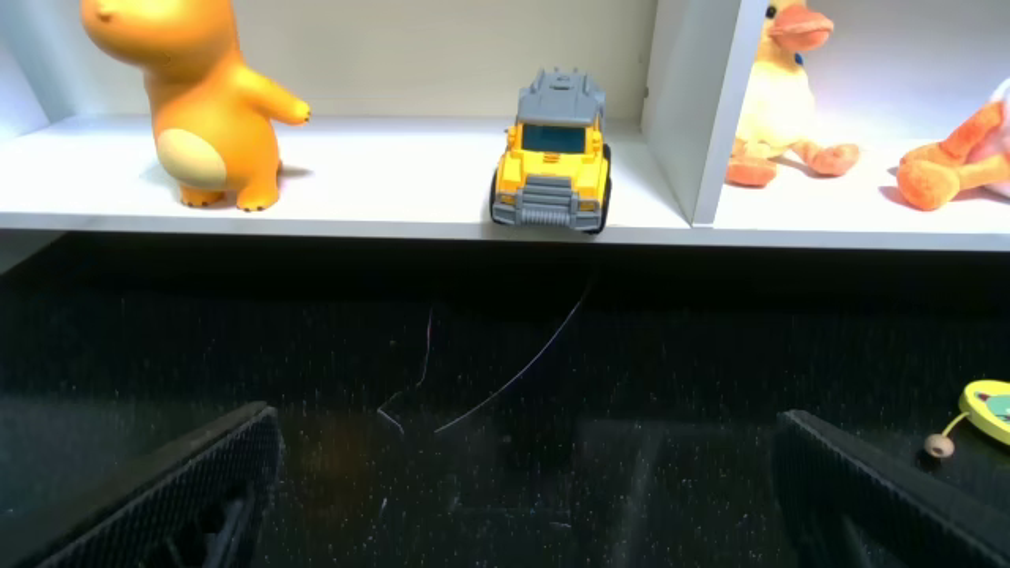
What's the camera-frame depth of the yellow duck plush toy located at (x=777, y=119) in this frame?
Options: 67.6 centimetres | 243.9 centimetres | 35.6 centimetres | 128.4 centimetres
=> 35.6 centimetres
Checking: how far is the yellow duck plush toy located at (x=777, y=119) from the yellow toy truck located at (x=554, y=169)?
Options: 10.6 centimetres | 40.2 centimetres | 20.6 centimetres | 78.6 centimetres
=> 20.6 centimetres
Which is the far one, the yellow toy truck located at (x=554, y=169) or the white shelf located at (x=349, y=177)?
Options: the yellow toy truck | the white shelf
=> the white shelf
